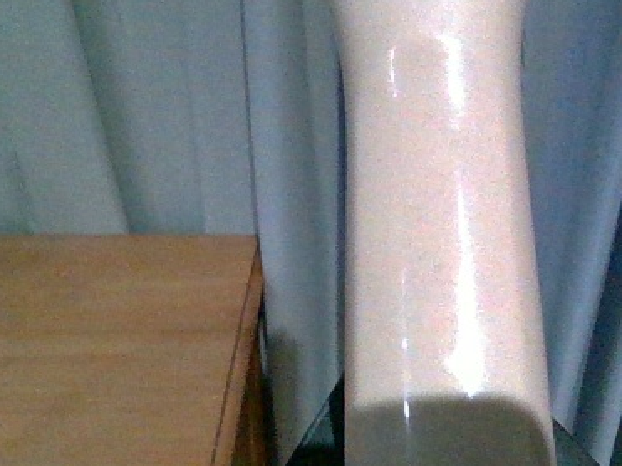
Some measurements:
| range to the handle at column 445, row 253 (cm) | 7.3 |
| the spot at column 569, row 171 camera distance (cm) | 73.5 |
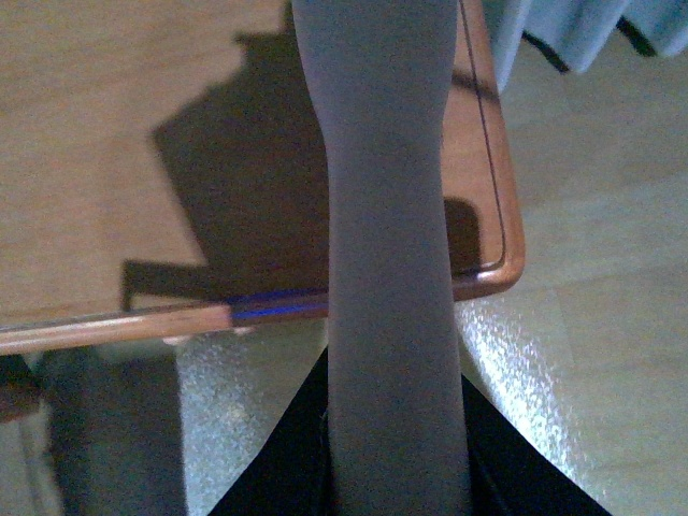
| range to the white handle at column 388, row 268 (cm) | 7.3 |
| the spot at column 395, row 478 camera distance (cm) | 6.4 |
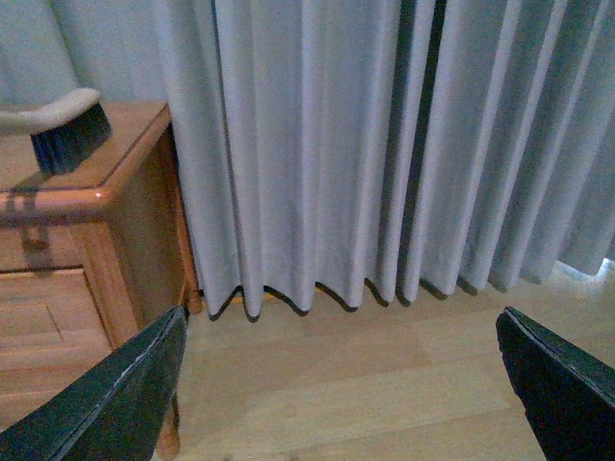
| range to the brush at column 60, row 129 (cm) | 44.1 |
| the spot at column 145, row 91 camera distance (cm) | 72.2 |
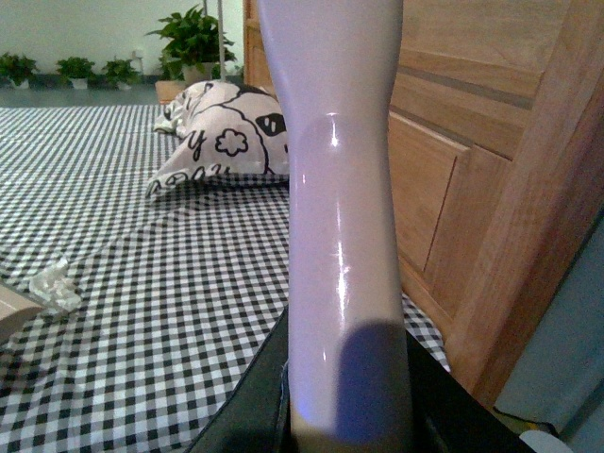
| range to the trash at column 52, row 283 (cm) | 51.2 |
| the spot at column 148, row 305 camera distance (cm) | 52.9 |
